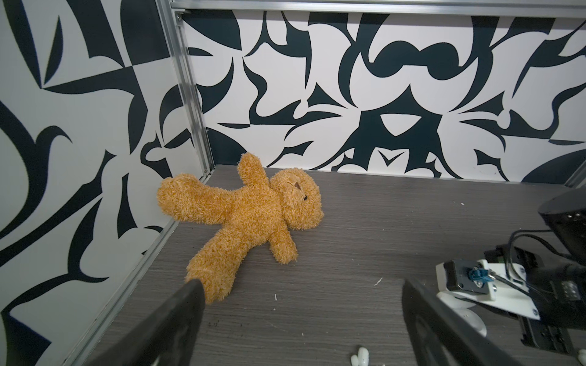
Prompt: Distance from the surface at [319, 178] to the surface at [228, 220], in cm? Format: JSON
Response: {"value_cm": 32.1}

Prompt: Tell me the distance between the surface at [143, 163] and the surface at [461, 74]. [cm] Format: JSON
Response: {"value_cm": 80.1}

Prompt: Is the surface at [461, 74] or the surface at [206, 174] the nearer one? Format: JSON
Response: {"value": "surface at [461, 74]"}

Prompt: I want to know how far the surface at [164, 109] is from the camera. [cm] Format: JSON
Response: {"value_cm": 50.3}

